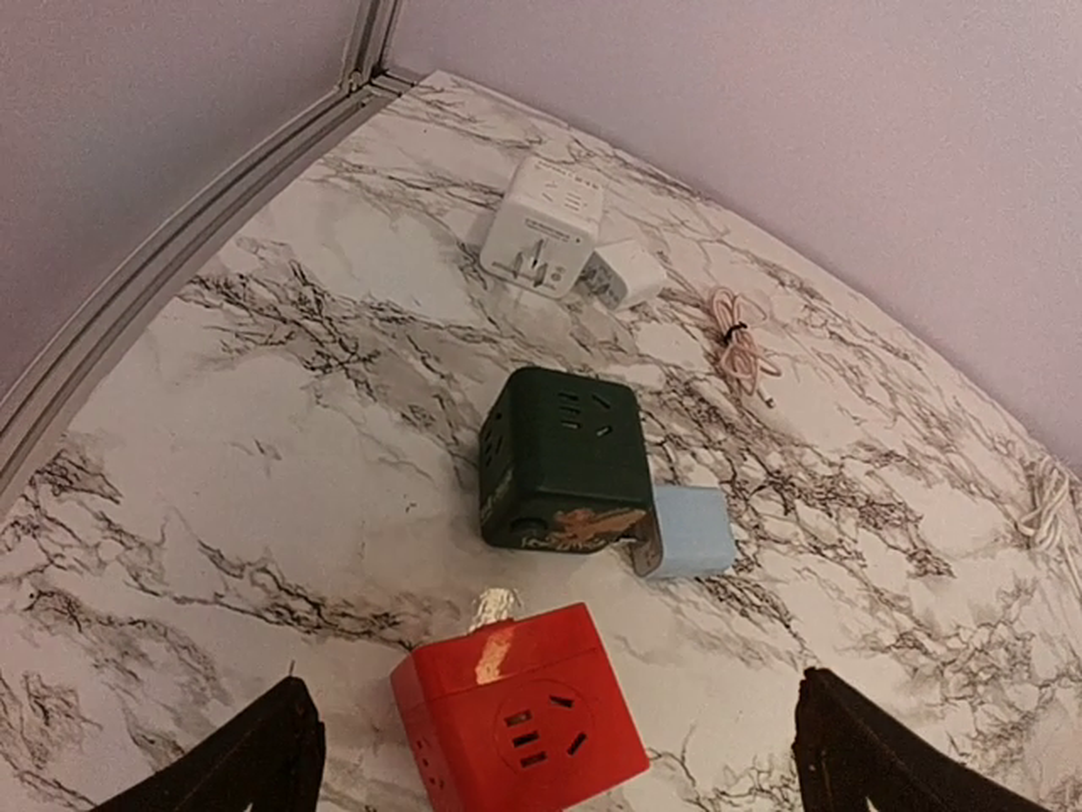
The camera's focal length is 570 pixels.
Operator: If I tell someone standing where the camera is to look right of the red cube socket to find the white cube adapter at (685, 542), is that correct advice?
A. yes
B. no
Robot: A
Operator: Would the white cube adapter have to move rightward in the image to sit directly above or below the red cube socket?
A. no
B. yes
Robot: A
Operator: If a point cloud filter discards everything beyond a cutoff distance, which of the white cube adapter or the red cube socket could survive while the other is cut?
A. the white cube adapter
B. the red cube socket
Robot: B
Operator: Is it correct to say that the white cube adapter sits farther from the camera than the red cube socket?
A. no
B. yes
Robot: B
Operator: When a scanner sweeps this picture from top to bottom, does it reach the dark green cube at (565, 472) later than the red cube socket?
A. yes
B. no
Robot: B
